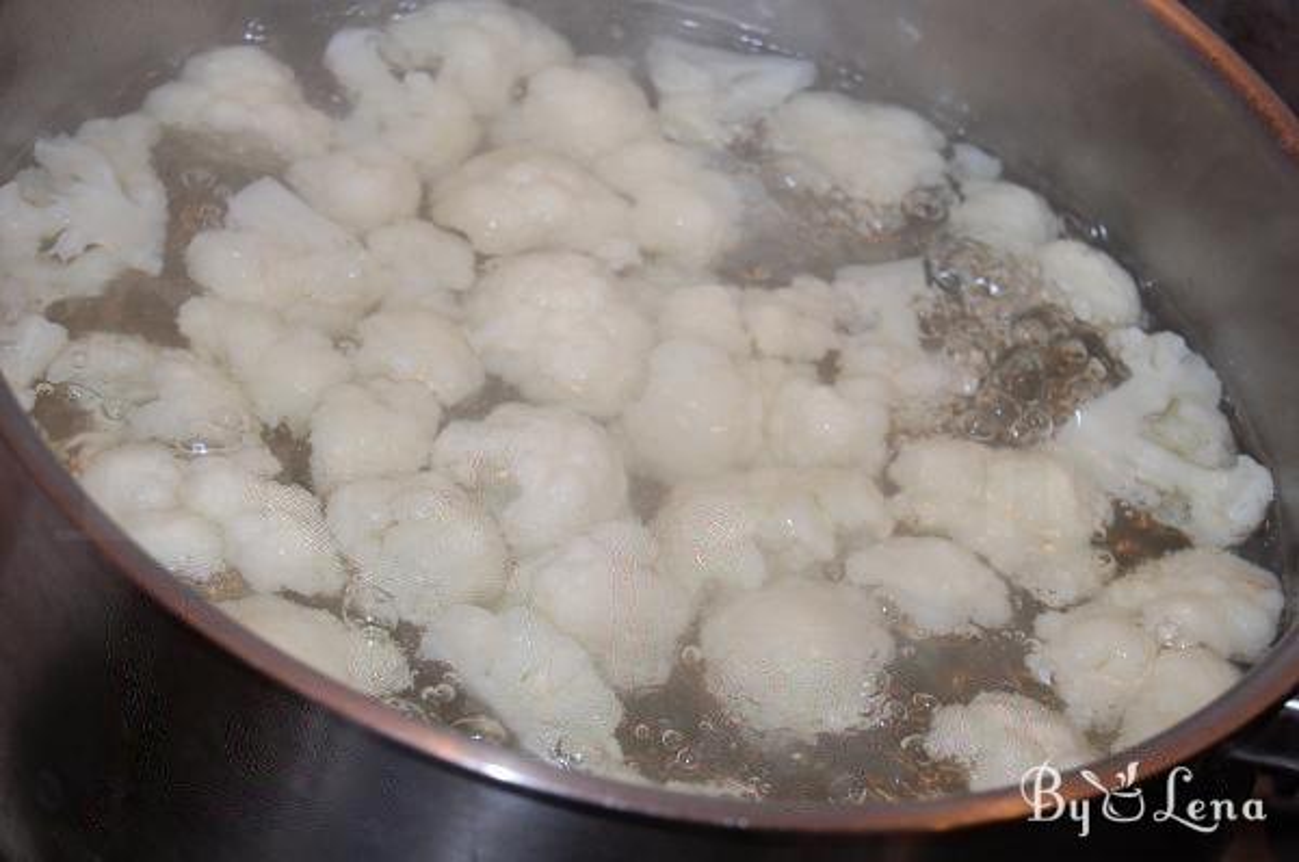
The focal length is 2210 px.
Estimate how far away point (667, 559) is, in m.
0.447
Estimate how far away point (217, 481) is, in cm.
42.6
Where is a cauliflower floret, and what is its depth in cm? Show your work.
Pixel: (765, 525)
Edges: (659, 544), (884, 503)
Apparent size = √((884 - 659)² + (544 - 503)²) = 229 px
Actual size ≈ 4.7 cm
Depth = focal length · actual size / apparent size = 2210 · 4.7 / 229 = 45.4 cm
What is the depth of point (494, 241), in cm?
50.6
